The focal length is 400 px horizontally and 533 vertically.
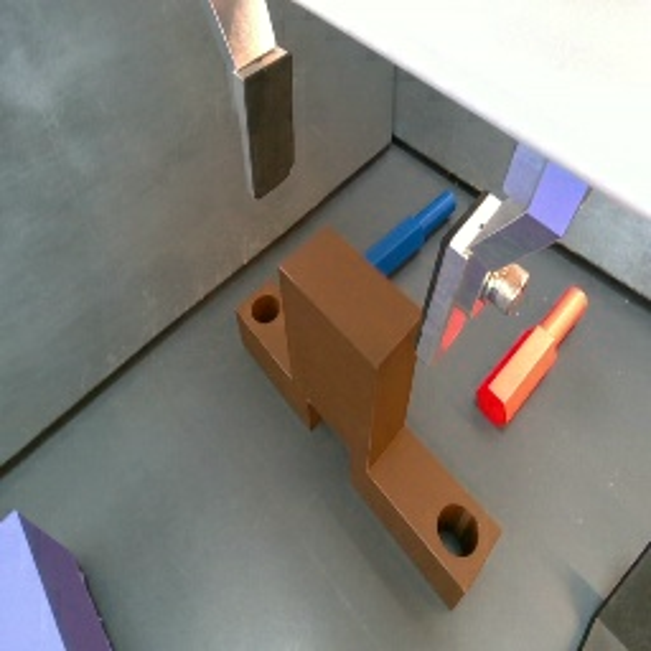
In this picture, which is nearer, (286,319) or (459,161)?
(286,319)

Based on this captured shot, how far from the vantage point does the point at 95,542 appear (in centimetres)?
22.5

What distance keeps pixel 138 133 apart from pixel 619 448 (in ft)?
1.11

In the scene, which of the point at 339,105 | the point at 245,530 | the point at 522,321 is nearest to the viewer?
the point at 245,530

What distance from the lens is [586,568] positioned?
20.5 centimetres

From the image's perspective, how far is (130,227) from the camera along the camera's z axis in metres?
0.27

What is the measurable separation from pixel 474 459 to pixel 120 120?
0.28 m

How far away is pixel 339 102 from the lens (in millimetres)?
352

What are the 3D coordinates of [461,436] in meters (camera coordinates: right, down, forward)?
(0.089, 0.050, 0.245)

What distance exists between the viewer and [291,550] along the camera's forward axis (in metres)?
0.22

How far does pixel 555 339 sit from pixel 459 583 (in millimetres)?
145

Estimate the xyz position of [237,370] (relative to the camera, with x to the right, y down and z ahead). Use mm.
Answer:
(-56, 22, 277)

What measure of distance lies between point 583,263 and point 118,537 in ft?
1.17

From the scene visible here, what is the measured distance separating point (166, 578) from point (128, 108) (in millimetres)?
220

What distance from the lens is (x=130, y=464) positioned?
247 mm

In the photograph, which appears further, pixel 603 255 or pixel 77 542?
pixel 603 255

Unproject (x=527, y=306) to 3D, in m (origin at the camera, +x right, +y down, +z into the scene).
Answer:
(0.154, -0.012, 0.291)

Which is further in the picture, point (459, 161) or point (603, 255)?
point (459, 161)

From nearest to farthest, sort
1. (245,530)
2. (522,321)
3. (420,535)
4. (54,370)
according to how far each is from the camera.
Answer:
(420,535), (245,530), (54,370), (522,321)

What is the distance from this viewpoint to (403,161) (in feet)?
1.25

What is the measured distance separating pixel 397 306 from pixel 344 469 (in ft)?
0.34

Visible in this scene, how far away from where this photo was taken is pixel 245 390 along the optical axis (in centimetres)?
26.9

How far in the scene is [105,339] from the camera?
0.880 ft
